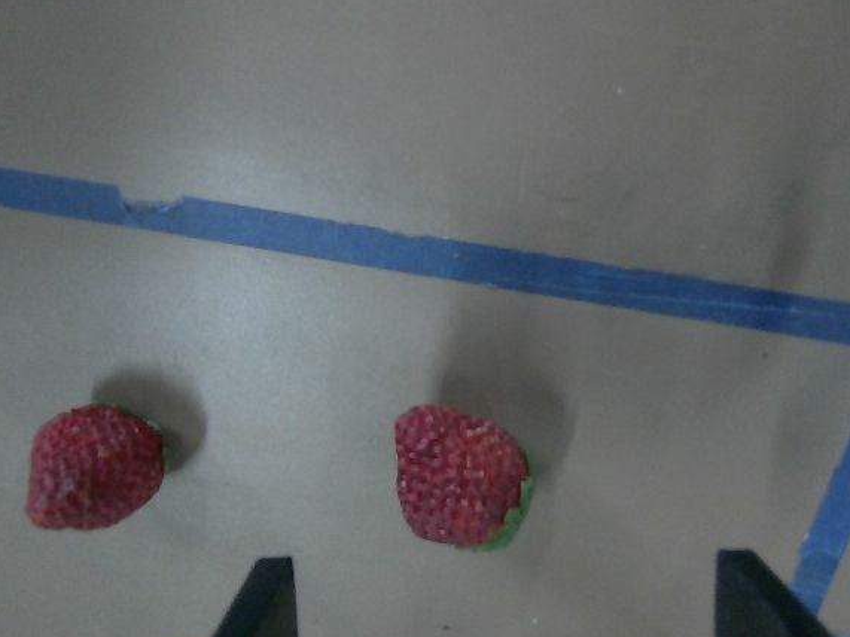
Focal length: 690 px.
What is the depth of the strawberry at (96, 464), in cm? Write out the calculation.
Actual size ≈ 3.0 cm
Endpoints: (96, 405), (96, 527)
Size in the image = 527 - 405 = 122 px
Depth = focal length * actual size / size in the image = 690 * 3.0 / 122 = 17.0 cm
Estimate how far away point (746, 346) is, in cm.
16.3
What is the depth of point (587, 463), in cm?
17.8
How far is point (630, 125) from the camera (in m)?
0.150
